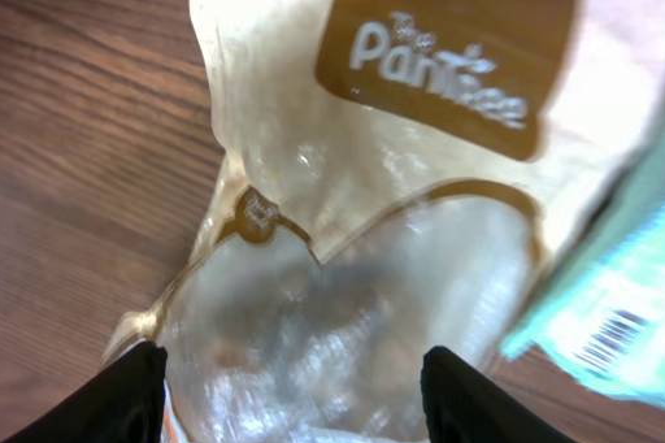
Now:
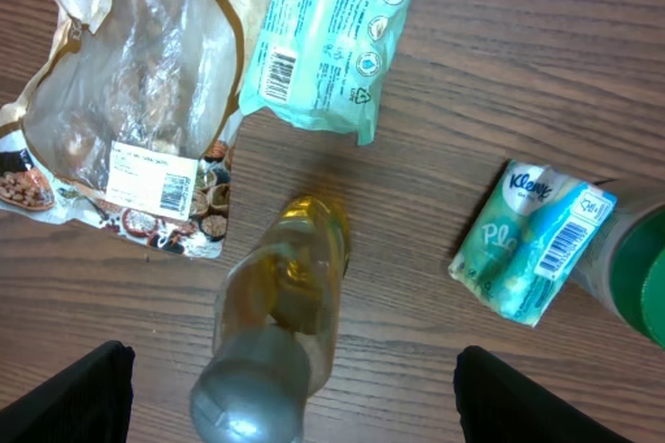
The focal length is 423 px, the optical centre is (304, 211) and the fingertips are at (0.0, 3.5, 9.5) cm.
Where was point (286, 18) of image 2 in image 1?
[657, 267]
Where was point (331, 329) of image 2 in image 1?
out of view
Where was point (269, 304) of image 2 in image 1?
out of view
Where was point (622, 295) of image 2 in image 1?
out of view
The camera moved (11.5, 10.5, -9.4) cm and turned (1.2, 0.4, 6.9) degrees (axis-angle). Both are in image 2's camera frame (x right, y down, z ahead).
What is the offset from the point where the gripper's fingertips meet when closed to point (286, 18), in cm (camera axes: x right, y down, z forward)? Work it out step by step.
Match in image 1: (657, 267)
Lens distortion: small
Without the rotation = (657, 267) rotated by (-1.2, -0.4, -6.9) degrees = (657, 233)
Parallax in x = 657 - 286 = 371 px
Pixels from centre = 657 - 304 = 353 px
Depth = (focal length * move right - pixels from centre * move ahead) / parallax = (423 * 11.5 - 353 * (-9.4)) / 371 = (4864.5 - (-3318.2)) / 371 = 8182.7 / 371 = 22.1 cm
Right of the camera = (x - centre x) * depth / focal length = (286 - 304) * 22.1 / 423 = -0.9 cm
Down from the camera = (y - centre y) * depth / focal length = (18 - 211) * 22.1 / 423 = -10.1 cm
Offset = (right, down, depth) - fingertips = (-0.9, -10.1, 22.1) - (0.0, 3.5, 9.5) = (-0.9, -13.6, 12.6) cm
Is that point where the fingertips would close? no
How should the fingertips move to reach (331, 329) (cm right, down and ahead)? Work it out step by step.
Match in image 1: out of view, so can't triangulate
Estimated depth: about 14.8 cm
Right of the camera = (x - centre x) * depth / focal length = (331 - 304) * 14.8 / 423 = 0.9 cm
Down from the camera = (y - centre y) * depth / focal length = (329 - 211) * 14.8 / 423 = 4.1 cm
Offset = (right, down, depth) - fingertips = (0.9, 4.1, 14.8) - (0.0, 3.5, 9.5) = (0.9, 0.6, 5.3) cm
Is that point where the fingertips would close? no
